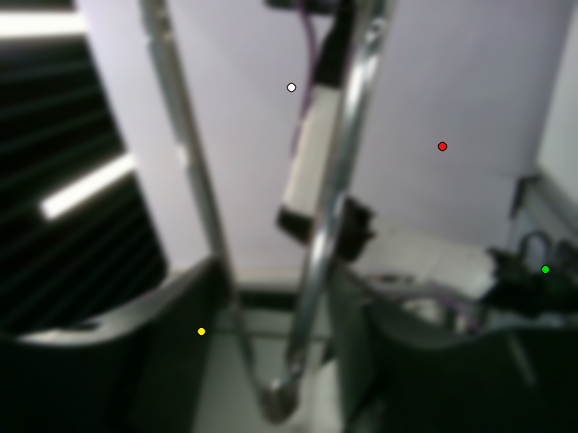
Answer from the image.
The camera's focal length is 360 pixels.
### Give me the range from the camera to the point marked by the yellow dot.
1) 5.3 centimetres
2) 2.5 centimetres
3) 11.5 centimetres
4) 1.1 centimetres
3)

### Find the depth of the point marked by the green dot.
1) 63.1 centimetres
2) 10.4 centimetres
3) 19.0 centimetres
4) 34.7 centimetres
1)

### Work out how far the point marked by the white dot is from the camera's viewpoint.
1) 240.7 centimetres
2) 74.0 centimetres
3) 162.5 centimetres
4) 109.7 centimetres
2)

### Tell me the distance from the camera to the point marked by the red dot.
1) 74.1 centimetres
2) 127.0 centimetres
1)

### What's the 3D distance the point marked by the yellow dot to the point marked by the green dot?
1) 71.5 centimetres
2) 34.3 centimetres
1)

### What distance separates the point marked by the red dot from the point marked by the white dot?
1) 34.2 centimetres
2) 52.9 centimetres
1)

